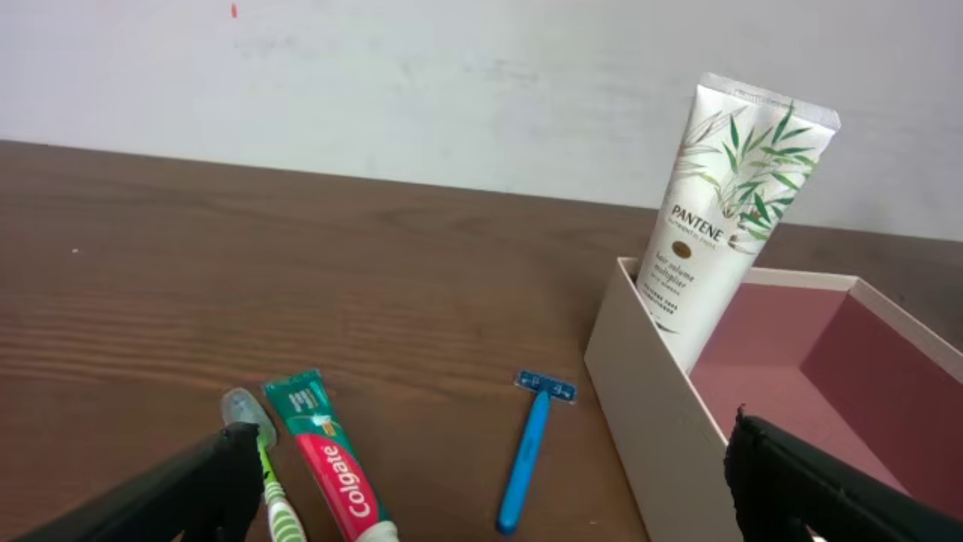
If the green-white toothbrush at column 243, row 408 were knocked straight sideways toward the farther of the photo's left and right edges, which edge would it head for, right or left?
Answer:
right
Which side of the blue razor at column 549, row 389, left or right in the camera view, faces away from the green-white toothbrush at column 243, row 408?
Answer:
right
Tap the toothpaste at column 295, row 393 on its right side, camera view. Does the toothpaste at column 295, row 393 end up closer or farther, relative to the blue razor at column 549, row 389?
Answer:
farther
